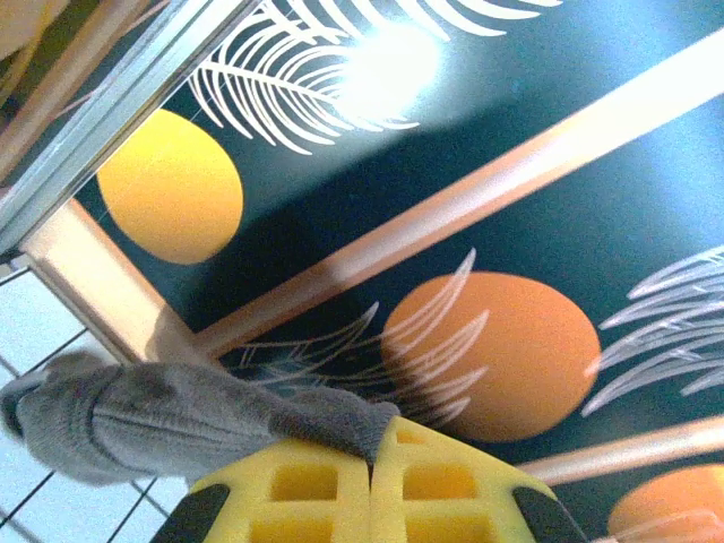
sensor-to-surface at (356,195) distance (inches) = 17.3
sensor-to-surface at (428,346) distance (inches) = 19.8
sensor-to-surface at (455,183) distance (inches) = 16.2
